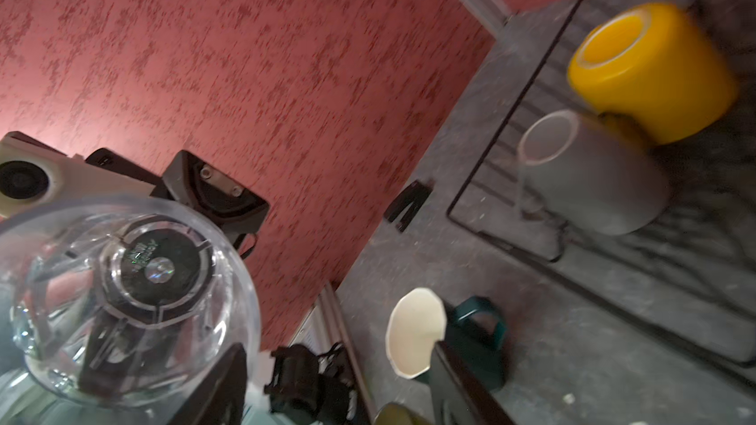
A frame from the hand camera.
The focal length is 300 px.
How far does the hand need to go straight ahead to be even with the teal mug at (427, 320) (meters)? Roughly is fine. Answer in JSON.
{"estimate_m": 0.19}
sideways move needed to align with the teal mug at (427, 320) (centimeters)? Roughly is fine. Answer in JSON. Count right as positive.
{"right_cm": 11}
